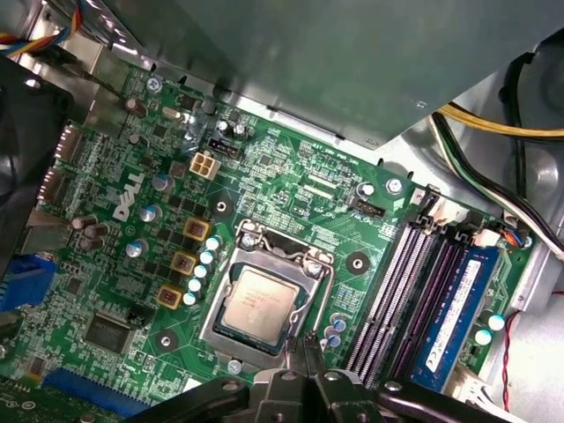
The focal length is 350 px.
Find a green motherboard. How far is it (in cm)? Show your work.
Location: (283, 180)
Edge pixels: (146, 403), (262, 119)
Apparent size = √((262 - 146)² + (403 - 119)²) = 307 px
Real size ≈ 15.9 cm
Distance = focal length · real size / apparent size = 350 · 15.9 / 307 = 18.1 cm
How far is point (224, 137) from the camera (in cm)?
17.7
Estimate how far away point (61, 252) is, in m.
0.179
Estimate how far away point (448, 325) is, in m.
0.158
